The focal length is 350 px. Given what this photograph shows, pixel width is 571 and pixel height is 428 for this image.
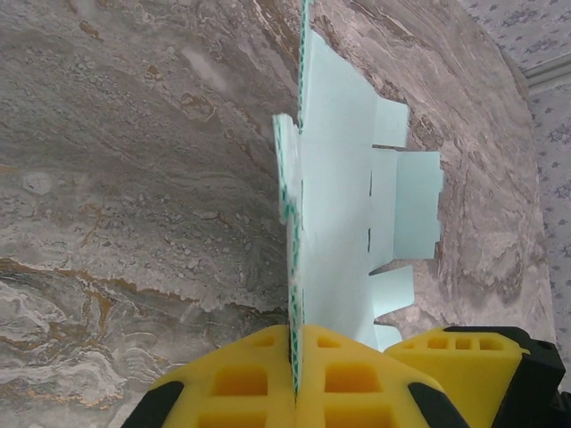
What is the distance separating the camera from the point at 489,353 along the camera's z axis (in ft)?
0.525

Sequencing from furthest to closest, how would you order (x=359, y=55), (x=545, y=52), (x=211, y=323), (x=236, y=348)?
(x=545, y=52) → (x=359, y=55) → (x=211, y=323) → (x=236, y=348)

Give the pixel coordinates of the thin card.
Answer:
[335, 178]

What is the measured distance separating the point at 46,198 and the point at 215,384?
0.138 m

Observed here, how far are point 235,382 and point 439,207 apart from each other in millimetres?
365

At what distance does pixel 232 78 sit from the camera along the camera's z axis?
229 mm

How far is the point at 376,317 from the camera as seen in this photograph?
0.940 feet

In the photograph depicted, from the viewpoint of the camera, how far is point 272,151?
0.244m

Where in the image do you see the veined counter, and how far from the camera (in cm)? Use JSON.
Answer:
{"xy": [135, 178], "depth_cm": 18.2}

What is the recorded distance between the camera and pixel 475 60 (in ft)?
1.684

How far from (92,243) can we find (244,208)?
0.293 feet

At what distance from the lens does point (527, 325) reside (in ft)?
1.703

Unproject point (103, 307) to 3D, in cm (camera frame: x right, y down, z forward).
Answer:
(-8.9, 4.4, 16.5)

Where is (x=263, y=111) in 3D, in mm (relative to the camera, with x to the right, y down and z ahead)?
(-18, -71, 242)

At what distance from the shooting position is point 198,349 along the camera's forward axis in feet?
0.633

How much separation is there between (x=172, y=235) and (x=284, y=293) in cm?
8.6

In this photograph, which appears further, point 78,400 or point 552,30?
point 552,30

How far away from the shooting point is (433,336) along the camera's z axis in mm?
181

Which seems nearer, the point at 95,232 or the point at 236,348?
the point at 236,348
